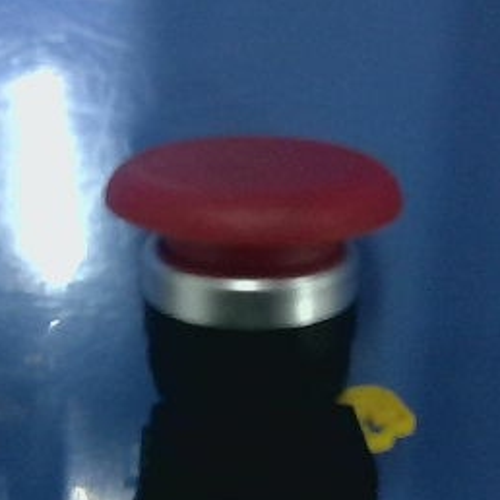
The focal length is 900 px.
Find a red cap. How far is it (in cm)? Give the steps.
Location: (239, 204)
Opposite edges: (109, 206), (400, 206)
Apparent size = 400 − 109 = 291 px
True size ≈ 3.8 cm
Depth = focal length × true size ÷ apparent size = 900 × 3.8 ÷ 291 = 11.8 cm
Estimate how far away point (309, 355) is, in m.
0.12
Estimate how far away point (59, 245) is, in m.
0.14
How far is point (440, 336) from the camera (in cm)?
14.6
